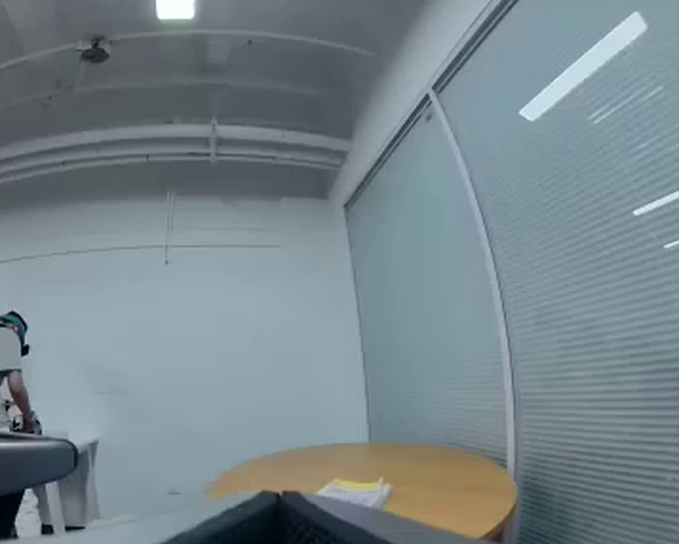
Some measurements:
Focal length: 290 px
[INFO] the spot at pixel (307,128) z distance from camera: 2.63 m
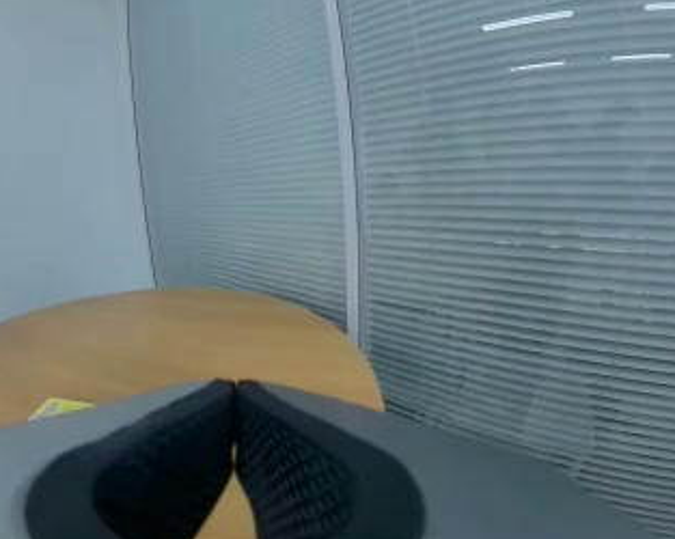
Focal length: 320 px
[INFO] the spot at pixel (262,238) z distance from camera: 0.95 m
